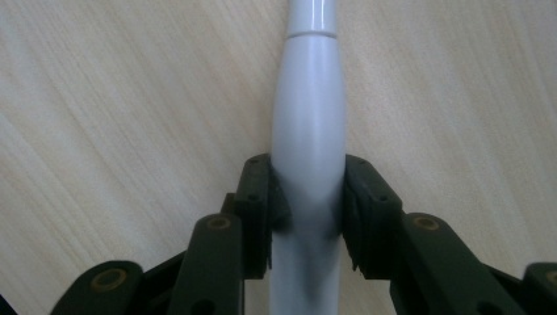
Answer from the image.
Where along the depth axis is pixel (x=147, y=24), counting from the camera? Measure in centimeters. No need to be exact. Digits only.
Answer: 10
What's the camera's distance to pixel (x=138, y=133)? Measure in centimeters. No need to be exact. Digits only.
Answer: 11
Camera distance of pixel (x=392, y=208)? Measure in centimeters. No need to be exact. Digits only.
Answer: 7
